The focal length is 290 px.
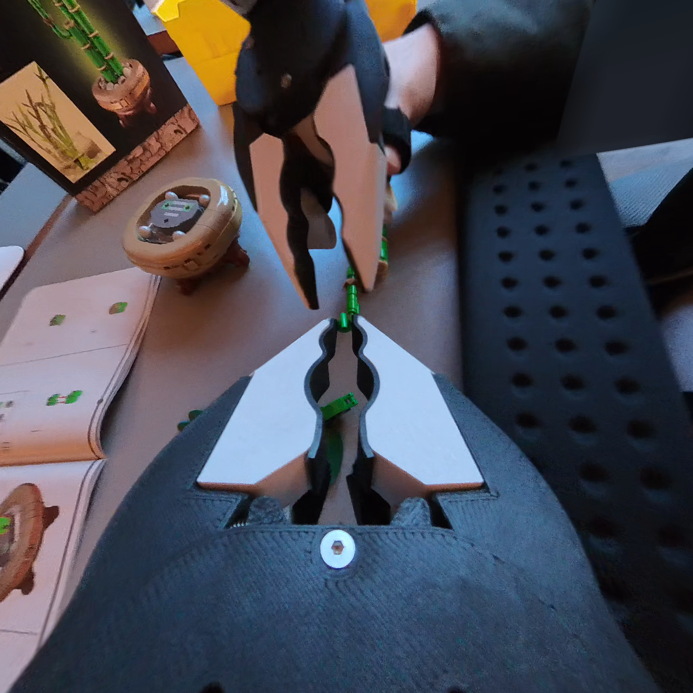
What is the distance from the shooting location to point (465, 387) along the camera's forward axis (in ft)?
0.57

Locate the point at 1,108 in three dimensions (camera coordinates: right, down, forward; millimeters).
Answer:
(-333, -230, 281)

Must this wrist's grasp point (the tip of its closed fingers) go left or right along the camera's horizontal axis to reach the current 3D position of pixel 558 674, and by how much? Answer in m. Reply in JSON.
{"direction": "right", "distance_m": 0.028}

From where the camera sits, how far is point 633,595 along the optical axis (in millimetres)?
114

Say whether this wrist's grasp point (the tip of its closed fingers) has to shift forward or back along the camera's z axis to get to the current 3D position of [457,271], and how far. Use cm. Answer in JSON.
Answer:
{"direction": "forward", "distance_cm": 6.6}

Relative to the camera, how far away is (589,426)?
0.463ft

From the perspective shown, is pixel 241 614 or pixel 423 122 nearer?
pixel 241 614

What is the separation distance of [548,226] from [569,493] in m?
0.16

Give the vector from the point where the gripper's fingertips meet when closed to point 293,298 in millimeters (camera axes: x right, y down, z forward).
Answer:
(-43, -26, 90)

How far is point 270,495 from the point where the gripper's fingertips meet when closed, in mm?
101

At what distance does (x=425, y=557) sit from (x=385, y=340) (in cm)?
7.4

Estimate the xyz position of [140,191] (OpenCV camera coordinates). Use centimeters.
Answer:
(-26.2, -19.8, 37.1)

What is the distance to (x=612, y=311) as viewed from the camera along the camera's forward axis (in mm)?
162

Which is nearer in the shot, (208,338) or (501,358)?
(501,358)

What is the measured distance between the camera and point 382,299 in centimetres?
22.3

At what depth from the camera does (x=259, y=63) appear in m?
0.16

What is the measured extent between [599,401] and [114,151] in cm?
53.0

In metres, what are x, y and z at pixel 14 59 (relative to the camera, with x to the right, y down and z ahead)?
(-0.311, -0.270, 0.273)

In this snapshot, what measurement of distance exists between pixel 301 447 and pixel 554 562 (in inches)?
2.12

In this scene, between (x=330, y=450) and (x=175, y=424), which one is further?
(x=175, y=424)

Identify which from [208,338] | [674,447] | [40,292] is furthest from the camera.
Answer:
[40,292]

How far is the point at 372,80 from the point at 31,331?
1.280 ft

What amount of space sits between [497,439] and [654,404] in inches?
5.03

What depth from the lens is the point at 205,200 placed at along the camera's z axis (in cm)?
23.9

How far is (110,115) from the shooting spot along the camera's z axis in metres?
0.34

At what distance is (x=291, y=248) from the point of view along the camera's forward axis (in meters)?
0.15

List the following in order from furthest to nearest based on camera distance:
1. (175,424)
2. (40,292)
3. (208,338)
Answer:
(40,292) > (208,338) > (175,424)
